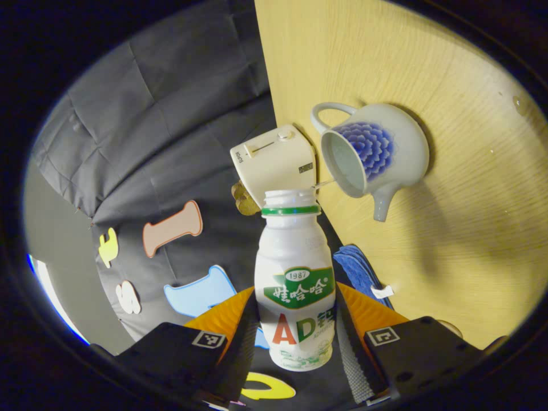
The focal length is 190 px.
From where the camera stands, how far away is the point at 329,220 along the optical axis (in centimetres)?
54.0

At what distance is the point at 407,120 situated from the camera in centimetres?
8.7

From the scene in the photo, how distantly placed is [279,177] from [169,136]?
494 mm

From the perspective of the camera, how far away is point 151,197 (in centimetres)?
72.3

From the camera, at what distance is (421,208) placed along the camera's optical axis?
136mm

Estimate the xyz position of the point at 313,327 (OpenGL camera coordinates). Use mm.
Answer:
(25, -99, -101)

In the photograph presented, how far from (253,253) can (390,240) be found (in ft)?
1.34

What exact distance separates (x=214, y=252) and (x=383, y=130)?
0.59 meters

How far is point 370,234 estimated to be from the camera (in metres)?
0.29

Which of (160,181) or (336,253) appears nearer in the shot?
(336,253)

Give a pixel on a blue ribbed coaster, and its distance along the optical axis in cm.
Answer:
(354, 265), 38.9 cm

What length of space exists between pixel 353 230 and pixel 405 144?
31.4 centimetres

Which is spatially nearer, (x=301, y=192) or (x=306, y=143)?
(x=301, y=192)

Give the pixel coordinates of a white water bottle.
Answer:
[296, 268]

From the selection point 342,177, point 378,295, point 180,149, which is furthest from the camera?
point 180,149

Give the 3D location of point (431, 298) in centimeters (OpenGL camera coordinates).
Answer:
(20.7, -14.3, -14.3)

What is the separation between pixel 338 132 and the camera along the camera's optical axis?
4.15 inches

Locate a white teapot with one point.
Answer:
[377,151]

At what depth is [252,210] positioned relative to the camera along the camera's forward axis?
504mm

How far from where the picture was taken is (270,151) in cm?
35.9
